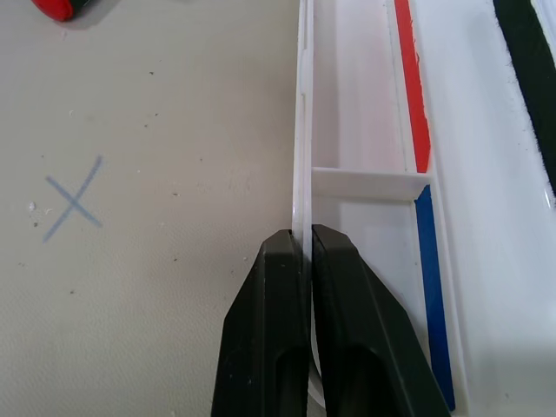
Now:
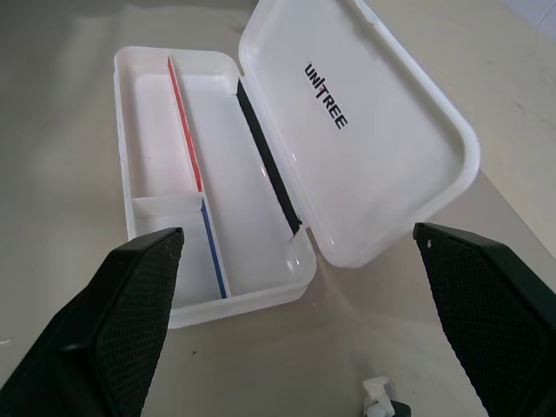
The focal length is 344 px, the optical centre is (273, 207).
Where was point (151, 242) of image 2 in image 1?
on the gripper
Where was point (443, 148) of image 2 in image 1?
out of view
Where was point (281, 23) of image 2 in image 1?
out of view
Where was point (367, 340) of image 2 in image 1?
out of view
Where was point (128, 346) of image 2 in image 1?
on the gripper
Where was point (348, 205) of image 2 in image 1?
out of view
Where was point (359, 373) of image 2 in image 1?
out of view
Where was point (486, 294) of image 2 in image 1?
on the gripper
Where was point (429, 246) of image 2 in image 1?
on the gripper
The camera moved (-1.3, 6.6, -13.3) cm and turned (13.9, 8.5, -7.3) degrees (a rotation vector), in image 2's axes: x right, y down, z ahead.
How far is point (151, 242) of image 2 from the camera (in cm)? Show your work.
Match in image 1: it moves with the camera, so can't triangulate
Depth by eye: about 8.2 cm
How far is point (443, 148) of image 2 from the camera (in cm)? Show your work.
Match in image 1: out of view, so can't triangulate
Depth by eye: about 13.3 cm
